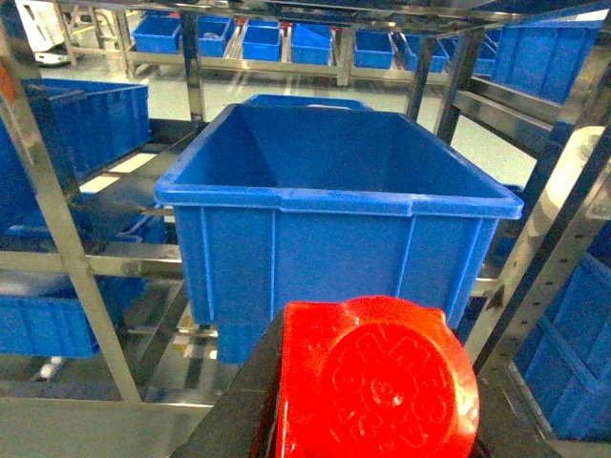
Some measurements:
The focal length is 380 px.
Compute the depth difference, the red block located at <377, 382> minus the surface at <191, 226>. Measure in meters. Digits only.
-0.299
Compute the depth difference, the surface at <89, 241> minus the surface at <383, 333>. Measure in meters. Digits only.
0.506
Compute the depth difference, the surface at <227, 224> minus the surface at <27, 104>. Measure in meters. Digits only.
-0.070
